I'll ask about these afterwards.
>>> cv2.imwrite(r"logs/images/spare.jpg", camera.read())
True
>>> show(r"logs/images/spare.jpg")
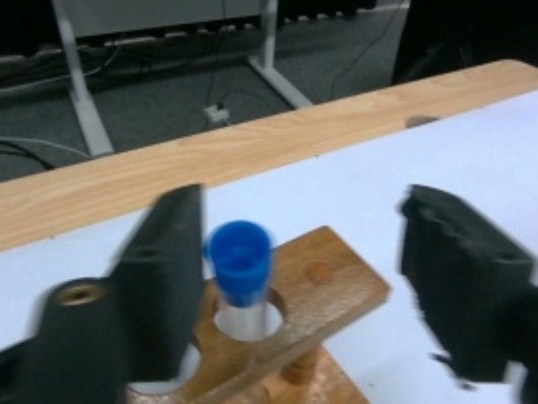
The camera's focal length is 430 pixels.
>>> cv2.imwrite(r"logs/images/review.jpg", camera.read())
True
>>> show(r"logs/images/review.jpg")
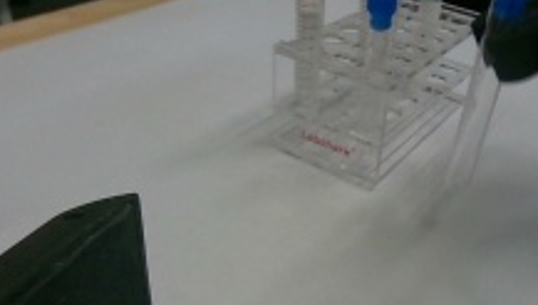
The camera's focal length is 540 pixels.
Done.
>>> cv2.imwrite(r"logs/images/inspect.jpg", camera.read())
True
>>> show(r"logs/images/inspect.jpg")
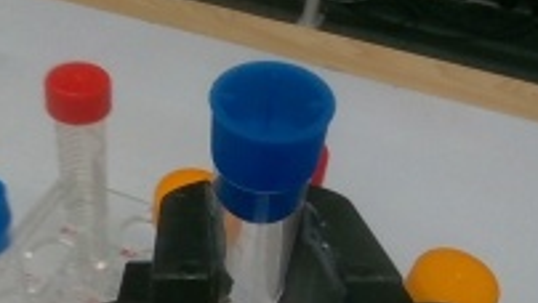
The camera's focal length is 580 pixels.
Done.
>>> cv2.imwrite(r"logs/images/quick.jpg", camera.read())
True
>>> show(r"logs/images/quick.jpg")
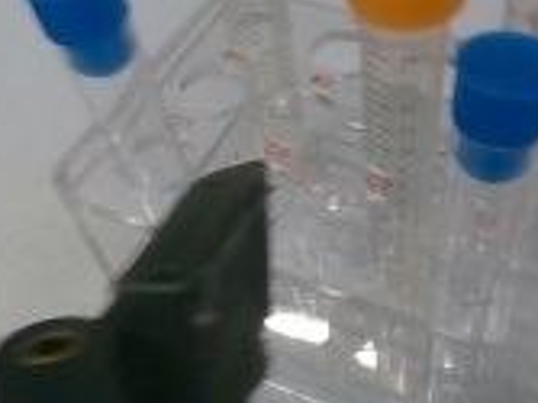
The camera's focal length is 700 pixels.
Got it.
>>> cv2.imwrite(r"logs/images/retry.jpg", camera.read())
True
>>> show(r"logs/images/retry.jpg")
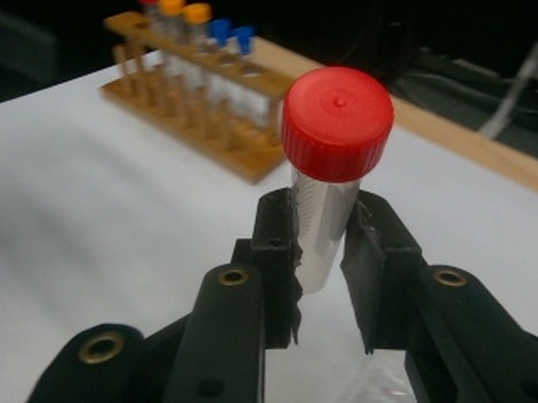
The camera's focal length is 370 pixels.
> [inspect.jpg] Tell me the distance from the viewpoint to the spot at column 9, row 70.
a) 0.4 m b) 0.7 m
a) 0.4 m
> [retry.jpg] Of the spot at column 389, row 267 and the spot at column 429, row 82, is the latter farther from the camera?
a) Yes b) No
a) Yes
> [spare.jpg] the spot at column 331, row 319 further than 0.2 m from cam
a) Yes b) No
b) No
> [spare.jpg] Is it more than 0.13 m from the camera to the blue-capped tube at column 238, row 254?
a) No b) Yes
a) No
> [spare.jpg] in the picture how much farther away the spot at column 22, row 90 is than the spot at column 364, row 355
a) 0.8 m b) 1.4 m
b) 1.4 m
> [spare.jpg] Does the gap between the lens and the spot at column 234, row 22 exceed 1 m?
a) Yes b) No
a) Yes
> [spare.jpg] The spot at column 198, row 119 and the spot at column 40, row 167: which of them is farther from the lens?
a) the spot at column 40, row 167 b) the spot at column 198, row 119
b) the spot at column 198, row 119
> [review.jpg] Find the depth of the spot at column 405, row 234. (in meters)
0.3 m
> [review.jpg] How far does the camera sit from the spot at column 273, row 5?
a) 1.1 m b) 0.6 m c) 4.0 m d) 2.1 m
b) 0.6 m
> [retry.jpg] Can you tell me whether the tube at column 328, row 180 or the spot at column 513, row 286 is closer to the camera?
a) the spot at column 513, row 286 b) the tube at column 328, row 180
b) the tube at column 328, row 180
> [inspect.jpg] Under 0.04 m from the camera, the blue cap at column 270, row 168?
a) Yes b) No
b) No
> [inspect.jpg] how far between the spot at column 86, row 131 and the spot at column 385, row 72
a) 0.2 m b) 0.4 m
b) 0.4 m
